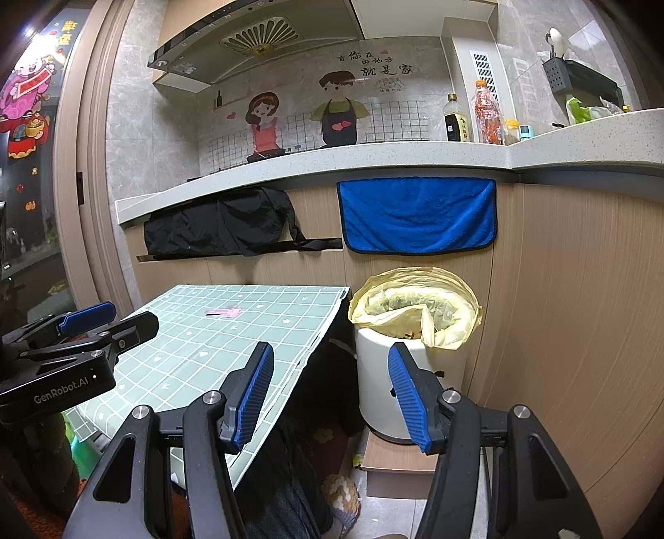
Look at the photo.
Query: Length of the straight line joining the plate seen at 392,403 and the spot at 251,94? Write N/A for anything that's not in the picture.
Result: N/A
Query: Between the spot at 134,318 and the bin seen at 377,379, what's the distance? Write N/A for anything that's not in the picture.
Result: 0.403 m
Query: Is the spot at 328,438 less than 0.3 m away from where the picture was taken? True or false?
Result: False
